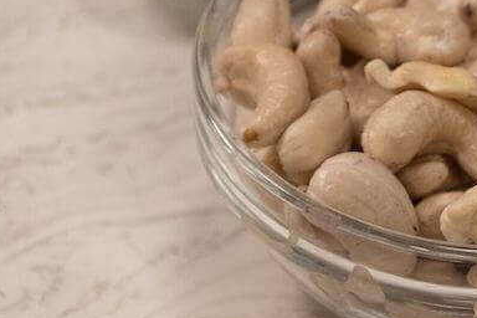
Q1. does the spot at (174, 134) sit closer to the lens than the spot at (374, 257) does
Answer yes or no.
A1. no

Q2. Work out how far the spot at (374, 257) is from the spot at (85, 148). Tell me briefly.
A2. My estimate is 10.0 cm.

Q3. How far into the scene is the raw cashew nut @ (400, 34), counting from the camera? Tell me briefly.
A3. Estimated at 34.9 cm.

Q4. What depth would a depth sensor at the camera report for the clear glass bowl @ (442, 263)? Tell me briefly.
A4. The camera is 31.4 cm from the clear glass bowl @ (442, 263).

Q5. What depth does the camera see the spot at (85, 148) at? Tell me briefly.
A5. It's 38.8 cm away.

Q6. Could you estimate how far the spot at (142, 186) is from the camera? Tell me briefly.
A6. The spot at (142, 186) sits about 38.0 cm away.

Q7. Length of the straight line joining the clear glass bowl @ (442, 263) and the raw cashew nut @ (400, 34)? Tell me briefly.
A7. The distance is about 5.4 cm.

